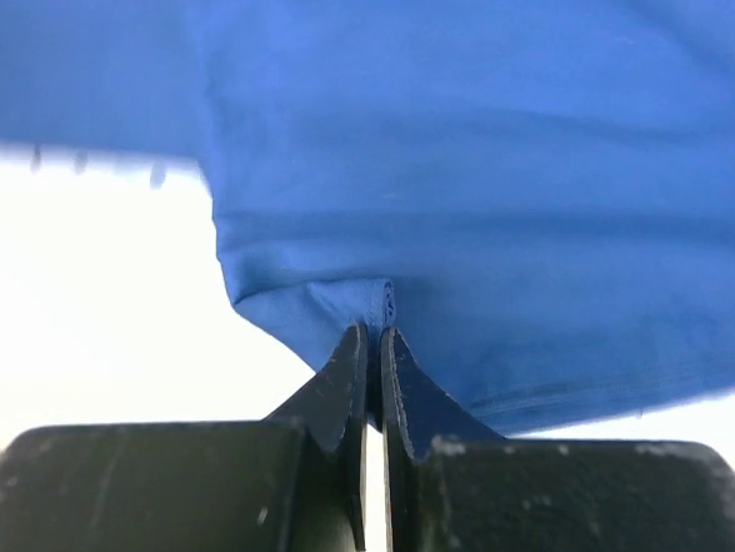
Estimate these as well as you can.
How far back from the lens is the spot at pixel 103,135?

Approx. 322 millimetres.

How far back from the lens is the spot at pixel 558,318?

Approx. 247 millimetres.

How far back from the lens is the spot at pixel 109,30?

Approx. 303 millimetres.

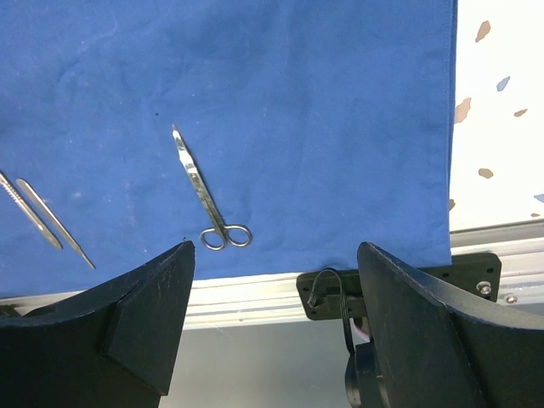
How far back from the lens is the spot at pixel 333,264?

Approx. 341 millimetres.

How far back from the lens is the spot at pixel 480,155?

Approx. 263 millimetres.

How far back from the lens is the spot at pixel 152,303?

Approx. 100 millimetres.

